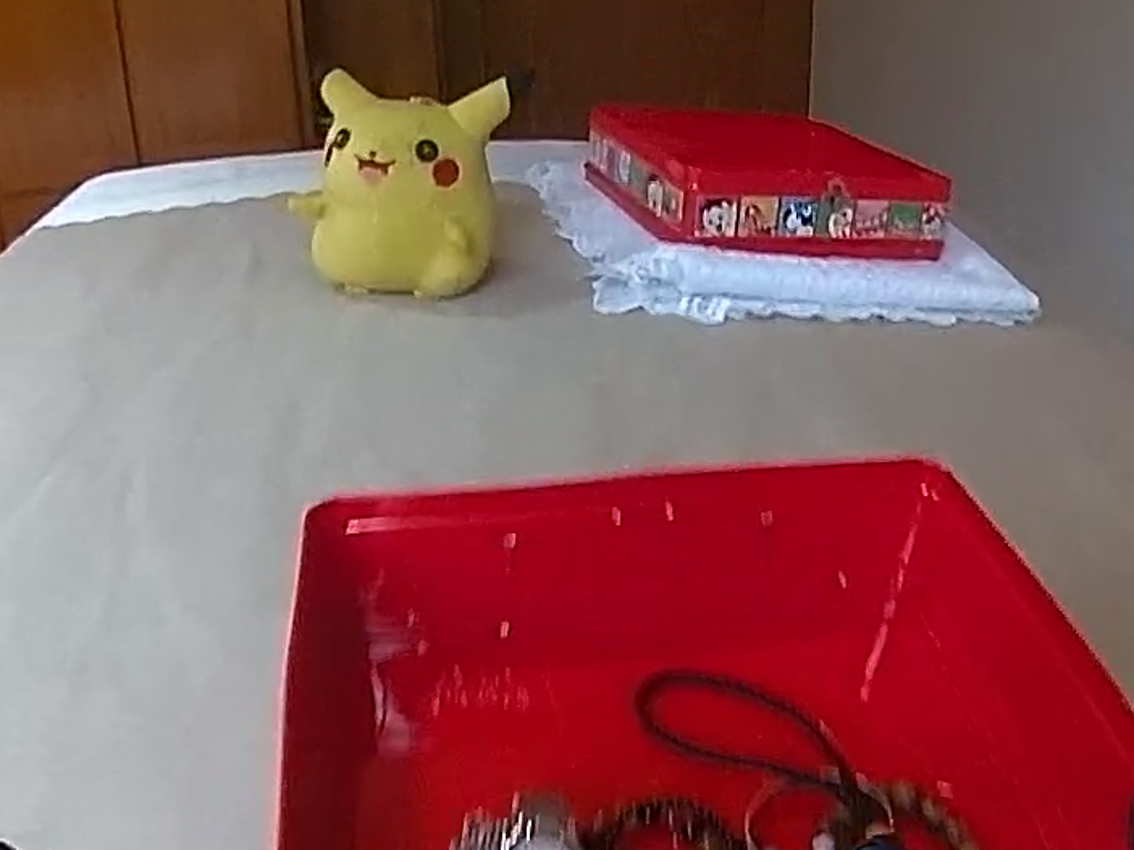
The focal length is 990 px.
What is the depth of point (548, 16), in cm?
232.6
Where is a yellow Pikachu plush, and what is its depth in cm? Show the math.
Location: (406, 191)
Opposite edges: (319, 178), (493, 191)
Size in pixels = √((493 - 319)² + (191 - 178)²) = 174 px
Physical size ≈ 11.6 cm
Depth = focal length · physical size / size in pixels = 990 · 11.6 / 174 = 66.0 cm
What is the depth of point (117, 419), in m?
0.556
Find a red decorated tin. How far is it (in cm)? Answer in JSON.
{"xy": [769, 183], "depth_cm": 64.8}
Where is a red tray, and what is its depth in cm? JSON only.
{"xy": [697, 538], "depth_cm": 37.5}
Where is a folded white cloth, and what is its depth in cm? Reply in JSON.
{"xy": [826, 288], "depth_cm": 63.3}
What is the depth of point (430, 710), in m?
0.361
